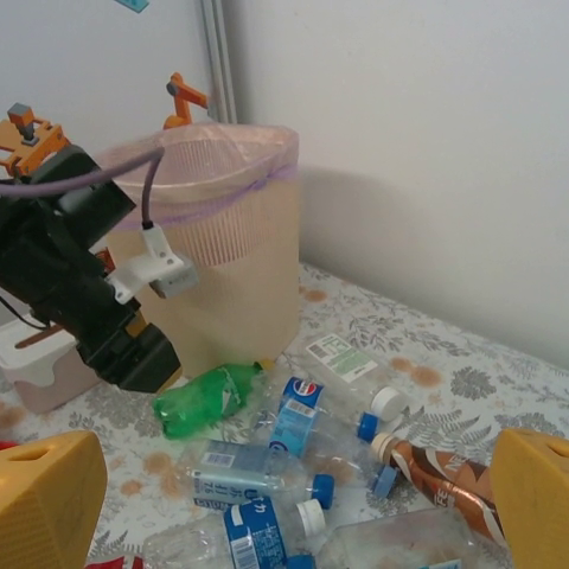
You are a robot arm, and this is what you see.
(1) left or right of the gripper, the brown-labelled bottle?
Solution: right
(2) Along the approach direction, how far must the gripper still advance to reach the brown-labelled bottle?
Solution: 24.3 centimetres
